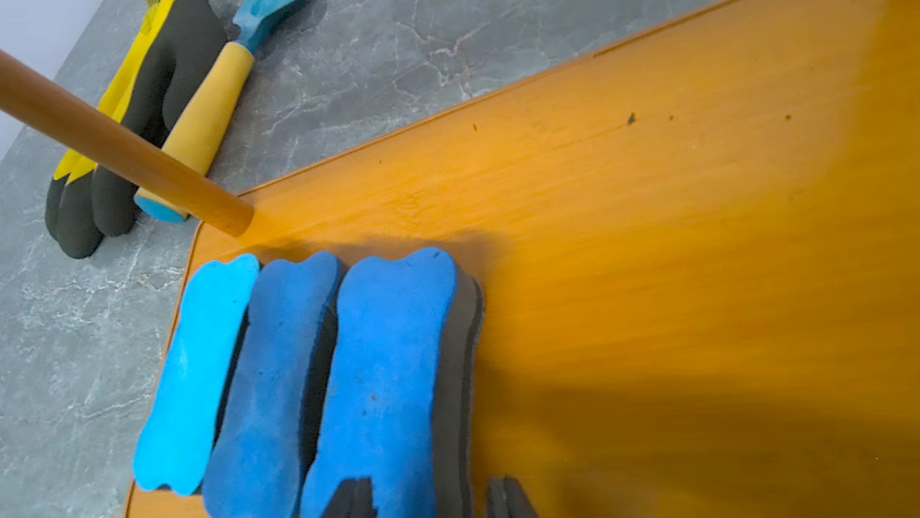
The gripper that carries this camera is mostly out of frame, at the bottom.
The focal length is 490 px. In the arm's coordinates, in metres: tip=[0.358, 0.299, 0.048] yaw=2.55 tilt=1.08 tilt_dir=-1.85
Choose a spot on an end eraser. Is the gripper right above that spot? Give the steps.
End eraser: at (387, 383)
Spot straight below the gripper: (446, 513)
Offset right in the image ≈ -0.012 m
Offset up in the image ≈ 0.025 m
Image right, in the arm's axes = (cos(yaw), sin(yaw)) = (cos(2.55), sin(2.55)) = (-0.830, 0.558)
Image up, in the arm's axes = (-sin(yaw), cos(yaw)) = (-0.558, -0.830)
Move = offset right × image right + offset up × image up = -0.012 × (-0.830, 0.558) + 0.025 × (-0.558, -0.830) = (-0.004, -0.027) m
Goal = tip + move = (0.358, 0.299) + (-0.004, -0.027) = (0.354, 0.272) m
Distance to move = √((-0.004)² + (-0.027)²) = 0.027 m
Lined up (within 0.02 m)? 0.027 ≥ 0.02, so no
